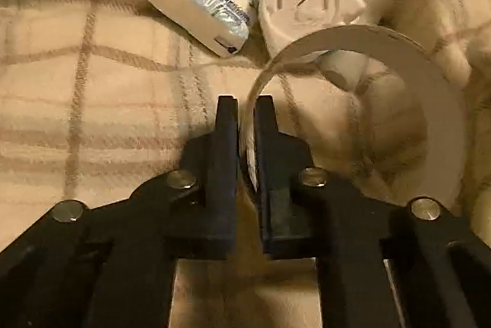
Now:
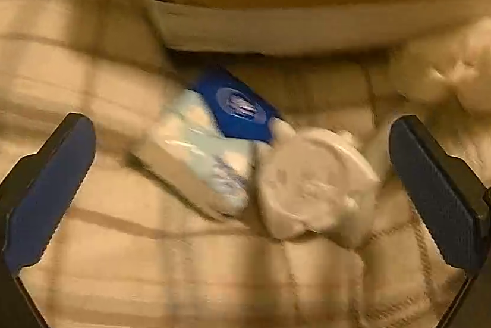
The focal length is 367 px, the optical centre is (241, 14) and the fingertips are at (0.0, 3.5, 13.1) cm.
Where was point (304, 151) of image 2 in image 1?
out of view
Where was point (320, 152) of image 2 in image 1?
out of view
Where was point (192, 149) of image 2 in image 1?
out of view
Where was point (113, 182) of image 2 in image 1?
[126, 26]
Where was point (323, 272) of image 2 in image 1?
[324, 101]
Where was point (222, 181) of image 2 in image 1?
[226, 12]
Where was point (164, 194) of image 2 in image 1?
[174, 34]
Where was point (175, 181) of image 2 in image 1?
[183, 21]
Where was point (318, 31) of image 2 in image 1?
out of view
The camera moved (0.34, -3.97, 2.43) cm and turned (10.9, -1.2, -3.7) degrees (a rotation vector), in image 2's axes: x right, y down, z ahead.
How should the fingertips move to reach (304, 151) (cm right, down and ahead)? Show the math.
Same point in image 1: out of view, so can't triangulate
Depth by eye ≈ 14.6 cm
Right of the camera ≈ 2.7 cm
Down from the camera ≈ 5.8 cm
Offset = (right, down, depth) - fingertips = (2.7, 5.8, 14.6) - (0.0, 3.5, 13.1) = (2.7, 2.3, 1.5) cm
Is that point where the fingertips would close? no
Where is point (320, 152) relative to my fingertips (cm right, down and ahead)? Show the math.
Same point in image 1: out of view, so can't triangulate
Depth by eye ≈ 14.5 cm
Right of the camera ≈ 3.3 cm
Down from the camera ≈ 5.8 cm
Offset = (right, down, depth) - fingertips = (3.3, 5.8, 14.5) - (0.0, 3.5, 13.1) = (3.3, 2.3, 1.4) cm
Is that point where the fingertips would close? no
